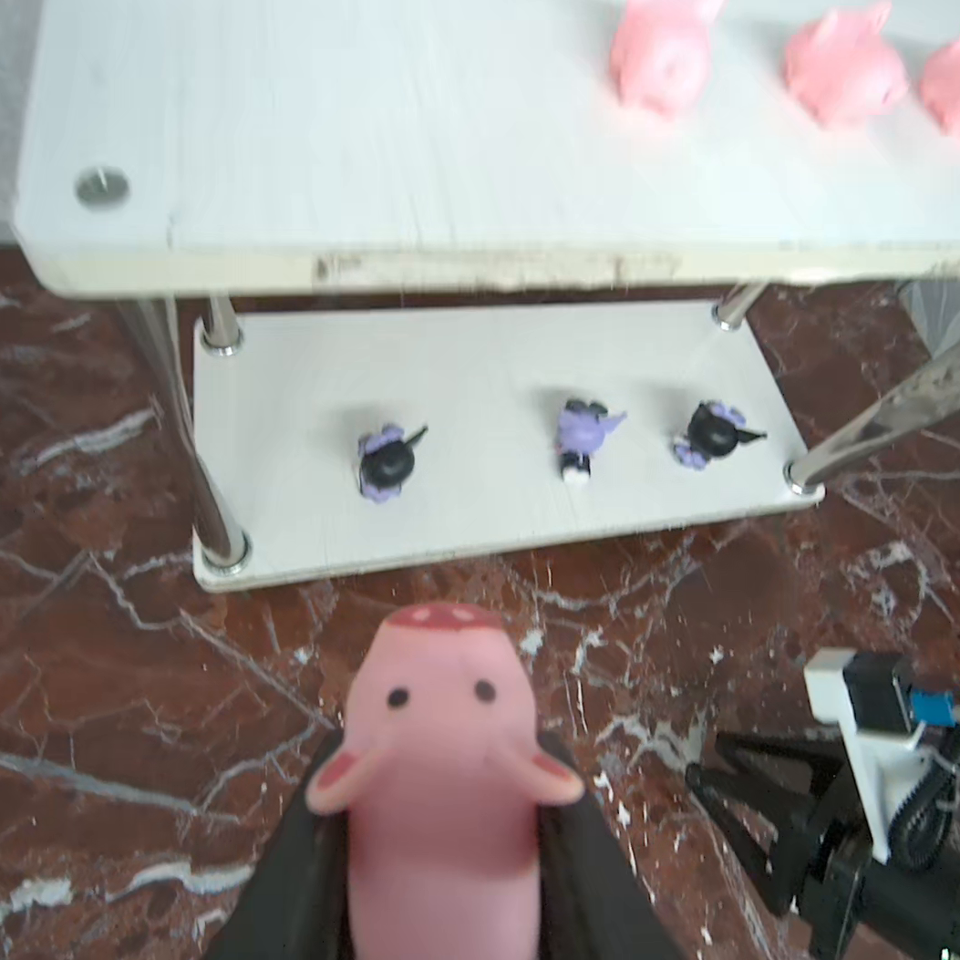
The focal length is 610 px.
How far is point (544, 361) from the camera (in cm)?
52.4
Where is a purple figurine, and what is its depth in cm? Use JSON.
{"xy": [588, 423], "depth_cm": 45.6}
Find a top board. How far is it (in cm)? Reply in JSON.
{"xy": [321, 108], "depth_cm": 18.8}
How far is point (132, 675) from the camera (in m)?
0.41
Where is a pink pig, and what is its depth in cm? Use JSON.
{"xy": [442, 776], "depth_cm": 7.5}
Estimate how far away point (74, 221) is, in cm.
15.2
